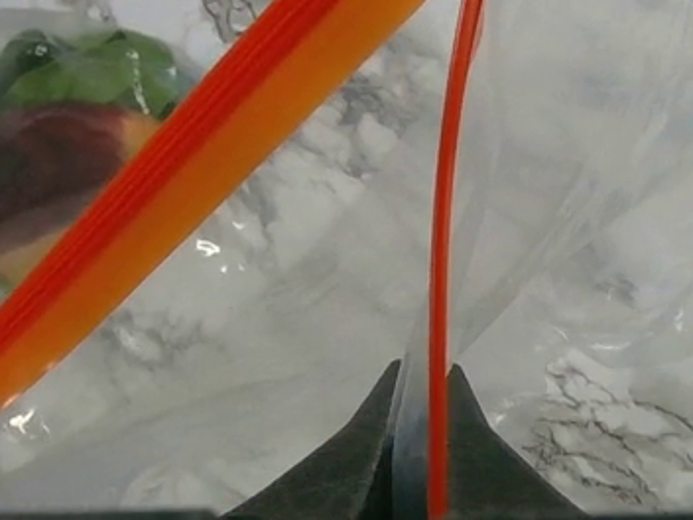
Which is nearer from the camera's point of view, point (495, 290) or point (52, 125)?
point (495, 290)

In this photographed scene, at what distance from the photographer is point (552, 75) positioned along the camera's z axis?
401mm

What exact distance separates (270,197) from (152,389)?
0.127 m

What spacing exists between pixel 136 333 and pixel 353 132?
0.170 metres

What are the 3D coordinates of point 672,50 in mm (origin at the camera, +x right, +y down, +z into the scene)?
(172, -111, 392)

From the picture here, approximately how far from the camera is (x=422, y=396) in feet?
0.388

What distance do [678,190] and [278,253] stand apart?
21.9 centimetres

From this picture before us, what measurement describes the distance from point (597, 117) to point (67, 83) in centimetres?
27.3

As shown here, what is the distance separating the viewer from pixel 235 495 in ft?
1.388

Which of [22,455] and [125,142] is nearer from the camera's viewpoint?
[125,142]

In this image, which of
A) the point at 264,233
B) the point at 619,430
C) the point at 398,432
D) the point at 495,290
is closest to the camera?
the point at 398,432

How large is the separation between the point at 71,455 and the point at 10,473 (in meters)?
0.041

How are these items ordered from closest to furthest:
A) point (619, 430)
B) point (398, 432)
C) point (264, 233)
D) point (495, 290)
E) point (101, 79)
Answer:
point (398, 432)
point (619, 430)
point (495, 290)
point (101, 79)
point (264, 233)

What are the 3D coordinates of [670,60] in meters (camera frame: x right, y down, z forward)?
(0.170, -0.106, 0.392)

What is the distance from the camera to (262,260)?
448 mm

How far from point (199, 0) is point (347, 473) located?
1.509ft

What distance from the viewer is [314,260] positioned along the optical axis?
0.437m

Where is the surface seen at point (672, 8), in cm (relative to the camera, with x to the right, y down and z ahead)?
(17.3, -13.4, 39.4)

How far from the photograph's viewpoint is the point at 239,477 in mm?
425

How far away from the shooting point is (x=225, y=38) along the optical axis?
489mm

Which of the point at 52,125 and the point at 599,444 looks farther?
the point at 52,125

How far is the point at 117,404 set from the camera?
0.460m

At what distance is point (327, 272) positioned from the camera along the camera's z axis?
0.432 m
